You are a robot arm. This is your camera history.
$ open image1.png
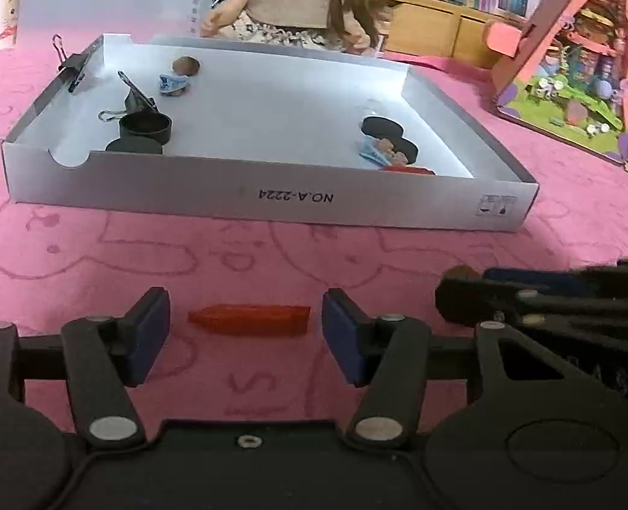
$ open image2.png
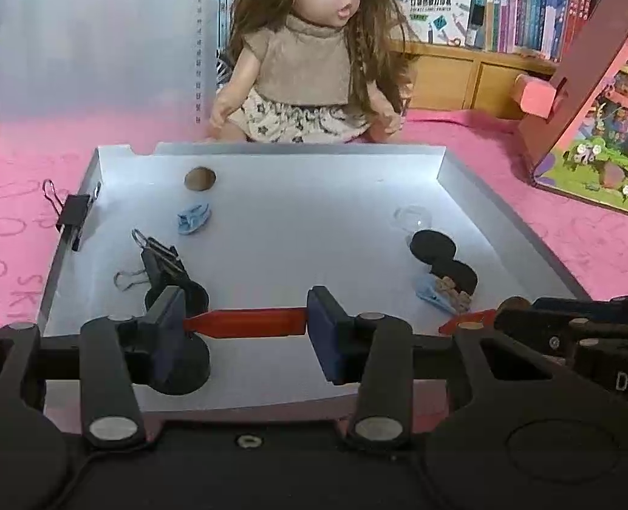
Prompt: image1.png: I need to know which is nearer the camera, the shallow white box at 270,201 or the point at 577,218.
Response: The shallow white box at 270,201 sits closer.

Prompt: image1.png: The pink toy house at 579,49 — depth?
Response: The pink toy house at 579,49 sits about 15.6 inches away.

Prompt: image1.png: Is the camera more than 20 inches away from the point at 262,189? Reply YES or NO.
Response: NO

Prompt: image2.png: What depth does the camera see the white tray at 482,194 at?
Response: Around 13.6 inches.

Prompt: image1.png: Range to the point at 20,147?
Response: It's about 6.9 inches away.

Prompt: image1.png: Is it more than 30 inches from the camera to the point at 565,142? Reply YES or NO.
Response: NO

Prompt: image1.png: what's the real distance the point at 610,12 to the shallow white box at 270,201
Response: Just about 17.1 inches.

